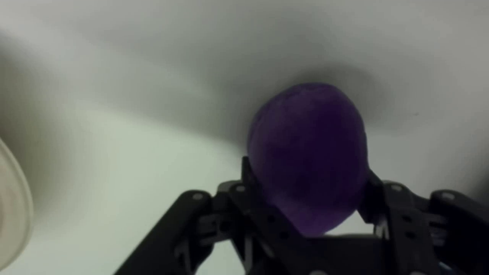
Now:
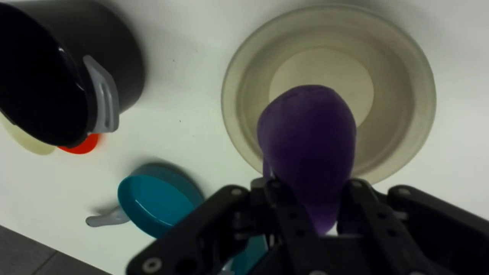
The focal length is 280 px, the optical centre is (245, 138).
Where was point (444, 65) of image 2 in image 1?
[61, 94]
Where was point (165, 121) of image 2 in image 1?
out of view
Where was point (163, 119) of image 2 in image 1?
out of view
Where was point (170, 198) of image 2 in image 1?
out of view
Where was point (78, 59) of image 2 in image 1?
out of view
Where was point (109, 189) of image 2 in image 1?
out of view
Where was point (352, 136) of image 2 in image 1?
moved
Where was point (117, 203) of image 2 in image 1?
out of view
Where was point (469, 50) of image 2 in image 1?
[81, 74]
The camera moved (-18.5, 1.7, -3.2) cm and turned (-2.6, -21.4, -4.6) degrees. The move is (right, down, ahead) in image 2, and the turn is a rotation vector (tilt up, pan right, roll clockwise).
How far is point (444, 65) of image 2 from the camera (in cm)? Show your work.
Match in image 1: (61, 94)
Lens distortion: small
With the camera's turn undone = (61, 94) rotated by (2.6, 21.4, 4.6) degrees = (189, 79)
Parallax in x = 189 - 444 = -255 px
Pixels from centre = 189 - 245 = -56 px
Depth = (focal length · move right - pixels from centre · move ahead) / parallax = (280 · (-18.5) - (-56) · (-3.2)) / (-255) = (-5180 - 179.2) / (-255) = -5359.2 / (-255) = 21.0 cm
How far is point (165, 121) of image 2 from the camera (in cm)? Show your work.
Match in image 1: out of view, so can't triangulate
Depth by eye ≈ 30.9 cm
